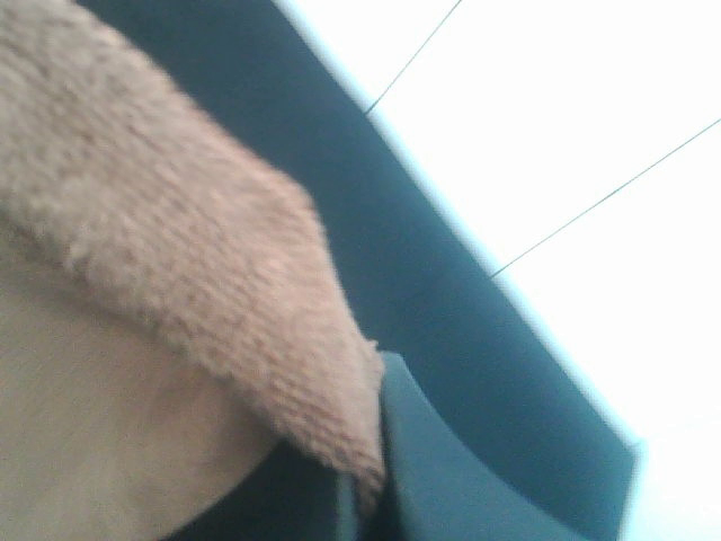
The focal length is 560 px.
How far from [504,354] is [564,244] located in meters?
0.22

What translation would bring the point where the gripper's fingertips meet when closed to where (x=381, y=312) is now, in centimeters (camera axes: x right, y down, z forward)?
(3.0, 6.0, 71.6)

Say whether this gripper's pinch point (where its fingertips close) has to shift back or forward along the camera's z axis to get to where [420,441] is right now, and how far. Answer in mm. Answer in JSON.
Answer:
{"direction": "back", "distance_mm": 37}

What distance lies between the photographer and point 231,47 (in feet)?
3.14

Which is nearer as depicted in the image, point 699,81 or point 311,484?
point 311,484

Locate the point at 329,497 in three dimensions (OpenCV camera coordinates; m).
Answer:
(-0.004, 0.030, 0.068)

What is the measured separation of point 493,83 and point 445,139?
0.502ft

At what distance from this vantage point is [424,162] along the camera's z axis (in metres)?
1.06

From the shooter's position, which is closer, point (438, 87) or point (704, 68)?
point (704, 68)

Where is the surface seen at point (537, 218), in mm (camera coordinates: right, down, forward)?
(311, -58, 991)

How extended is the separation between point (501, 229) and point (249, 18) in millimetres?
601

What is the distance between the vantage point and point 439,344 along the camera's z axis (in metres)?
0.88

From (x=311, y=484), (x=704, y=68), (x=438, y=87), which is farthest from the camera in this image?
(x=438, y=87)

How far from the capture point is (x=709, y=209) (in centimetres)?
80.3

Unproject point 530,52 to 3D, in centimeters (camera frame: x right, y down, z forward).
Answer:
(24.8, -29.1, 83.2)

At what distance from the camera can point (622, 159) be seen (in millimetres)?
827

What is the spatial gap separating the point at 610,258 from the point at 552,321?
18.0 centimetres

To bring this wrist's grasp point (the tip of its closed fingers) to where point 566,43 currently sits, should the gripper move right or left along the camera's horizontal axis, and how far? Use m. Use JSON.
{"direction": "right", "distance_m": 0.287}

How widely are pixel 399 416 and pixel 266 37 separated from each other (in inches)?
41.01

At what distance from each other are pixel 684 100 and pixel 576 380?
555 mm

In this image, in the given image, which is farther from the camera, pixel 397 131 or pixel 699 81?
pixel 397 131

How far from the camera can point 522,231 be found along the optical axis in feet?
3.36

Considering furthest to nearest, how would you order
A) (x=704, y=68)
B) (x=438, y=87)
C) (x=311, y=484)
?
(x=438, y=87), (x=704, y=68), (x=311, y=484)

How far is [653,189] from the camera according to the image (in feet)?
2.74

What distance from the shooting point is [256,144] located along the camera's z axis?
2.842 feet

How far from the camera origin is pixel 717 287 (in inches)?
33.84

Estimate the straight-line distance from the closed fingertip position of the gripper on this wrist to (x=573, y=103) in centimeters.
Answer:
81.2
